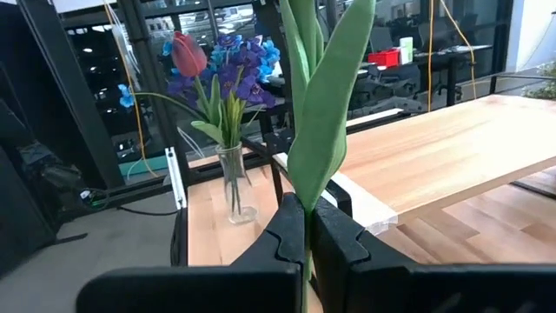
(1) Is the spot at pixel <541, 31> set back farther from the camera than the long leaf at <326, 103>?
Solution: yes
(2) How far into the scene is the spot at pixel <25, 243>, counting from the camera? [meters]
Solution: about 2.006 meters
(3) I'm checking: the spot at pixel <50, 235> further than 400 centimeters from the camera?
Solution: no
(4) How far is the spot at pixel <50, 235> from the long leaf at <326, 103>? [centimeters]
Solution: about 287.1 centimeters
